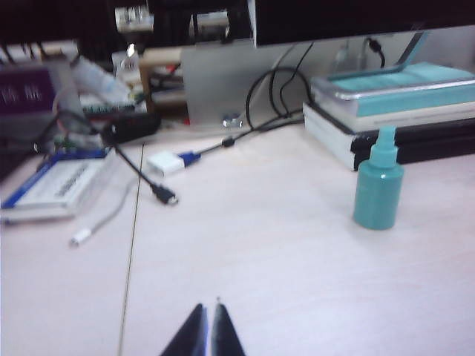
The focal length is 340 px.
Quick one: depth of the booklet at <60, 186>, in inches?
18.6 in.
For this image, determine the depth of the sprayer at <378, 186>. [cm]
About 36.1 cm from the camera.
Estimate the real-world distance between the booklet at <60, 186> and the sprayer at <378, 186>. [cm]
Roughly 41.6 cm.
